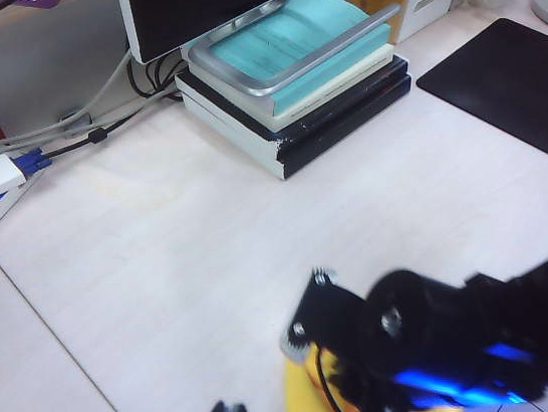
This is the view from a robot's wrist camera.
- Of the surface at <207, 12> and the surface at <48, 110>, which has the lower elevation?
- The surface at <48, 110>
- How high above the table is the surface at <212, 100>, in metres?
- 0.048 meters
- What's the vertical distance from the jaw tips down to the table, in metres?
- 0.341 meters
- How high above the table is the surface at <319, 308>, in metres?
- 0.138 meters
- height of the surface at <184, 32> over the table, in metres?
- 0.192 meters
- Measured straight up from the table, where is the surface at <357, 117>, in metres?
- 0.019 meters
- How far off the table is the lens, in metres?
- 0.439 meters
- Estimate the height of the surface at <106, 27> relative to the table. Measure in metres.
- 0.123 meters
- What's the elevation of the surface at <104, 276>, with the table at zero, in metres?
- 0.000 meters
